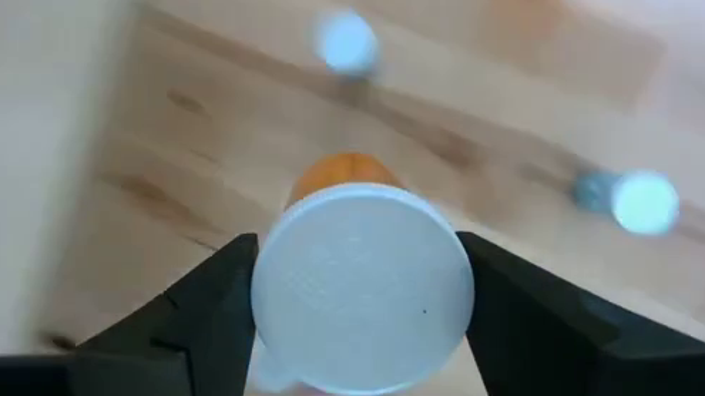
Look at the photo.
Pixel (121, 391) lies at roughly 4.2 cm from the camera.
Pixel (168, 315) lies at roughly 6.6 cm from the camera.
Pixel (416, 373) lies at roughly 9.5 cm from the camera.
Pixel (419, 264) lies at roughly 9.3 cm from the camera.
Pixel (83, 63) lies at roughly 30.6 cm from the camera.
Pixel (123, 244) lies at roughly 31.5 cm from the camera.
